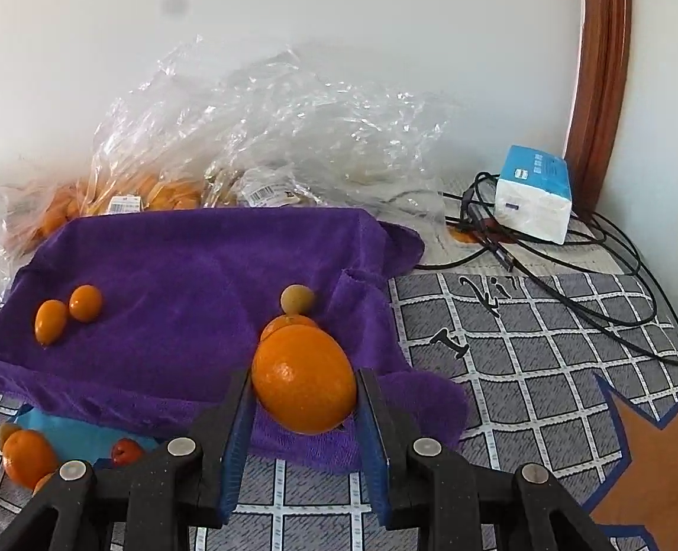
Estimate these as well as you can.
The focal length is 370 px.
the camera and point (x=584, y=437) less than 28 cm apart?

Yes.

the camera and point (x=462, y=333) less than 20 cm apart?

No.

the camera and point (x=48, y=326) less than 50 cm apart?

Yes.

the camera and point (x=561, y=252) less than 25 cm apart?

No.

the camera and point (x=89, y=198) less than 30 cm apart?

No.

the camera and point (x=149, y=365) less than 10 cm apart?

No.

